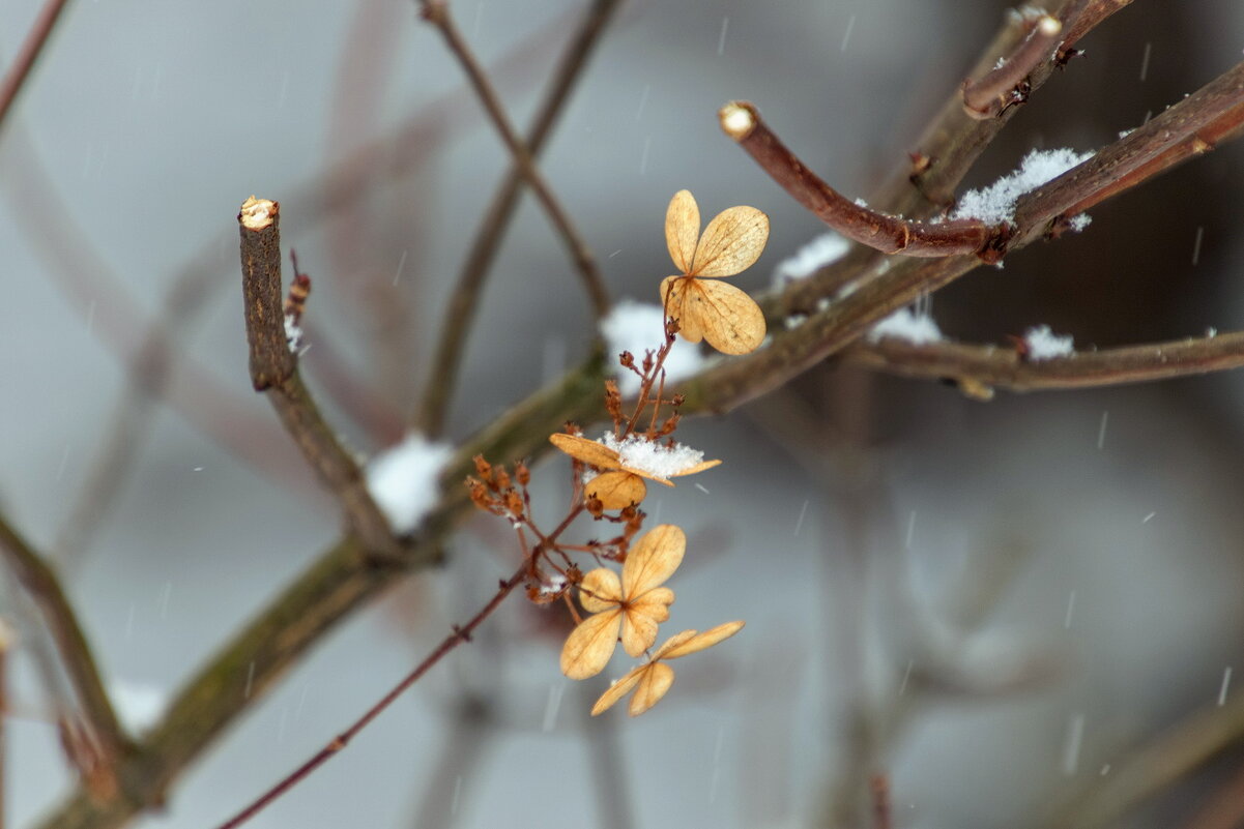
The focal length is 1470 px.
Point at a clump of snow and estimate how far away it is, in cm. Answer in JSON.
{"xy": [1016, 185], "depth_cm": 25.1}
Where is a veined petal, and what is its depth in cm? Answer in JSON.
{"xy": [682, 229], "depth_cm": 22.8}
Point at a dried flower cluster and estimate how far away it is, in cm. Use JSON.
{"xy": [635, 466], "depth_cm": 23.2}
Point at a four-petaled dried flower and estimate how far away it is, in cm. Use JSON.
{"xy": [630, 465], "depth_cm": 23.1}
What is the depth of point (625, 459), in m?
0.23
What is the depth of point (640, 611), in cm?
24.0
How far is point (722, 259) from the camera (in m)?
0.23
